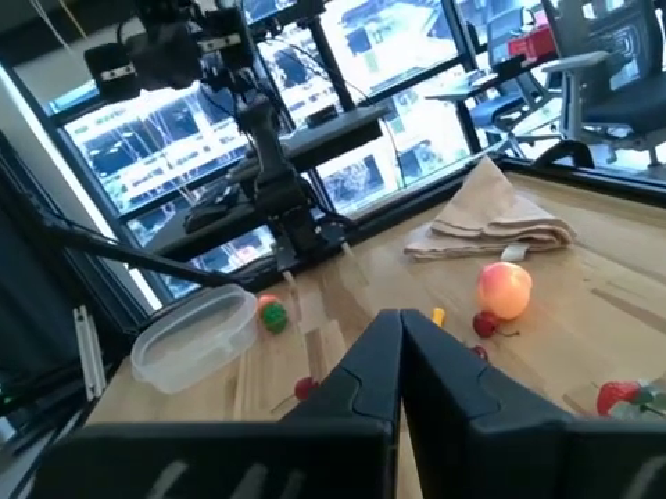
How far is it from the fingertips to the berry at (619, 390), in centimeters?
My estimate: 22 centimeters.
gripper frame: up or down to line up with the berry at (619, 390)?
Move the gripper down.
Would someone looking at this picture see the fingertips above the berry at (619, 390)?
Yes.
